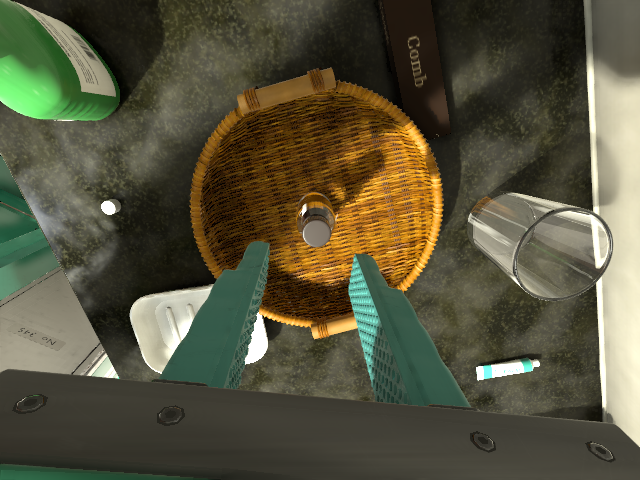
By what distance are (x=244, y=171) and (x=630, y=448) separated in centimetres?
30.4

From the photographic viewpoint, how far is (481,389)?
0.413m

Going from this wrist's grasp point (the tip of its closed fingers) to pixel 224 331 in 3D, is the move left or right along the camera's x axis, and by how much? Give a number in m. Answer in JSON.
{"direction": "left", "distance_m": 0.024}

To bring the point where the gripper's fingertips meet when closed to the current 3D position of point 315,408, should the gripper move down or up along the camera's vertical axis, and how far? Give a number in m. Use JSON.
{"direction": "down", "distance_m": 0.018}

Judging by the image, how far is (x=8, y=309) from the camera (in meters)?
0.635

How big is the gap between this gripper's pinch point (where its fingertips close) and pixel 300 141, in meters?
0.154

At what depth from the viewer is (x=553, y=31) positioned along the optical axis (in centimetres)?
30.6

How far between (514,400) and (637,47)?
359mm

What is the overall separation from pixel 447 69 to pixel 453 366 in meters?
0.301

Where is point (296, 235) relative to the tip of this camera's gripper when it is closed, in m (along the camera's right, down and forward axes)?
(-0.017, -0.020, 0.140)

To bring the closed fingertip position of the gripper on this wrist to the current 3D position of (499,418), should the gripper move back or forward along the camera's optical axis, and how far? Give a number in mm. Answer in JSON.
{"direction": "back", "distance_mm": 131}

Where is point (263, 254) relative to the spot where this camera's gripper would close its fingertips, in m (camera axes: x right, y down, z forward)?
(-0.023, -0.008, -0.025)

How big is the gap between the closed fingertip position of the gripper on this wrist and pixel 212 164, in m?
0.150

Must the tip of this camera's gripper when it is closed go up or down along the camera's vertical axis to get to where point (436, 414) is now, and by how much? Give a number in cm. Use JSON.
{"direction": "down", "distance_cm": 2.0}

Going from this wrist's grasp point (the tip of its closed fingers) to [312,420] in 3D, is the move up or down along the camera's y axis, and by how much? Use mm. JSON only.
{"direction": "down", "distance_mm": 18}

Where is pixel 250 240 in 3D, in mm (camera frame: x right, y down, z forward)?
(-66, 0, 346)

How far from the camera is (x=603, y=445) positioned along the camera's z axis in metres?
0.073

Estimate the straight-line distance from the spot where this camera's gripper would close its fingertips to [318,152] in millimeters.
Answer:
149

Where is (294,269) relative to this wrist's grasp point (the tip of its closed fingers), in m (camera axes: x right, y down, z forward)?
(-0.019, 0.013, 0.148)

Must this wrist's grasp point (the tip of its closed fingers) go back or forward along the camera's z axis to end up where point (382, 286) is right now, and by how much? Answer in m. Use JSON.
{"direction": "back", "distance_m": 0.045}
